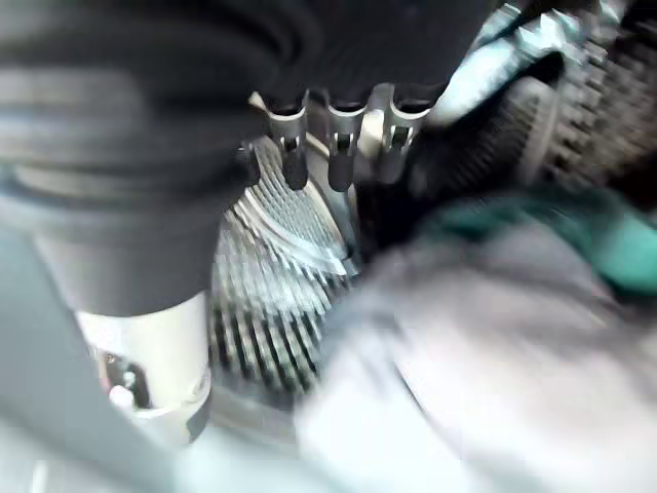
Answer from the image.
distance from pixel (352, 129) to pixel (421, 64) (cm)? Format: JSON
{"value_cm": 5.3}

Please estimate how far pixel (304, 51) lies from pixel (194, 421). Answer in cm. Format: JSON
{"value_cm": 10.1}

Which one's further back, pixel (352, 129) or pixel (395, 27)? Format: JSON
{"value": "pixel (352, 129)"}

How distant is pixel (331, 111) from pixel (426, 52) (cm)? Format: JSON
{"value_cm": 5.2}

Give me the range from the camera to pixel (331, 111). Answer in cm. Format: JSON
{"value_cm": 12.4}

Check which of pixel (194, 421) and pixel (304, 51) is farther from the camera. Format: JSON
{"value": "pixel (194, 421)"}

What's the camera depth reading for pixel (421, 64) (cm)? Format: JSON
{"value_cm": 8.0}

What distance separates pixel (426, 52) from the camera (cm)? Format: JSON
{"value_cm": 7.7}

